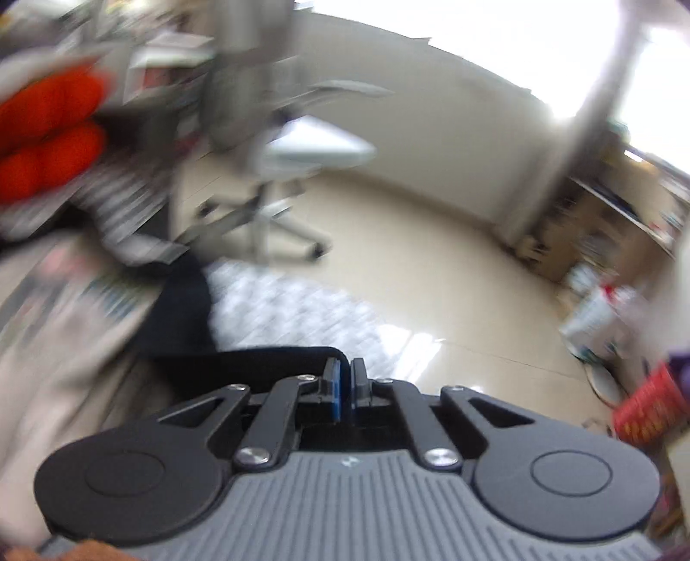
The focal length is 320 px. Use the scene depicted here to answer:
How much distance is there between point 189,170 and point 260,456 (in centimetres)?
206.3

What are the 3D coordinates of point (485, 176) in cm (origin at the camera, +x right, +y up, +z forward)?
(96.6, 76.8, 199.8)

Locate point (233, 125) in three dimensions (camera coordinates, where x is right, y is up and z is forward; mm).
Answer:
(-267, 379, 653)

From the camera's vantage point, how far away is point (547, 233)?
1.79 m

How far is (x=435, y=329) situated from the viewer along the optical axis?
1.09 meters

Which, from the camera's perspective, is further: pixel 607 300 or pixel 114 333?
pixel 607 300

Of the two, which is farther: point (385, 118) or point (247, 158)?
point (385, 118)

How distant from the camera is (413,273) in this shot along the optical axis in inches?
54.02

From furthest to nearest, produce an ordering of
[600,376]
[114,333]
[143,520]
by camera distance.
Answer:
[600,376] → [114,333] → [143,520]

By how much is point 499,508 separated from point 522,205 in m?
2.23

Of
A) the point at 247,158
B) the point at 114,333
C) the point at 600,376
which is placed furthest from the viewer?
the point at 600,376

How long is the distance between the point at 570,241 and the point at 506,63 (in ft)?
4.21

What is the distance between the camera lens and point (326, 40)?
1.59 m

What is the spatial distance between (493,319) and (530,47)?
1.91m

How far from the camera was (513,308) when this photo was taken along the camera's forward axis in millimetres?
1364

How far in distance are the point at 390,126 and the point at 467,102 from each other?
54.5cm

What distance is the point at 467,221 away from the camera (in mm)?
2171

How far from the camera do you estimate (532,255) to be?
1.90 meters

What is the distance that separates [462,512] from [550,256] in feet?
7.52

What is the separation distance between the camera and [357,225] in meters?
1.61

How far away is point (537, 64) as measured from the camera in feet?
4.99

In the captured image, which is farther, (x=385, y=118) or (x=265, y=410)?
(x=385, y=118)

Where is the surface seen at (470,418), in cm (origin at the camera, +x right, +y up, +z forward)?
(2.9, -3.1, 6.8)
